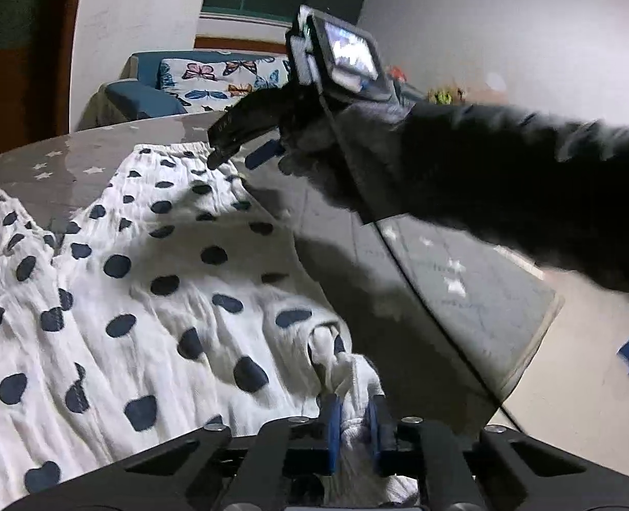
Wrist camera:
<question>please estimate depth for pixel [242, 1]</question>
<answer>Depth: 261.9 cm.</answer>
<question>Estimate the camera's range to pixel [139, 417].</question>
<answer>15.6 cm from the camera.</answer>
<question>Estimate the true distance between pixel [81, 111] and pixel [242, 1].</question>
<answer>I'd say 166.8 cm.</answer>
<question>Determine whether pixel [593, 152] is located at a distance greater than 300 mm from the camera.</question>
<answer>no</answer>
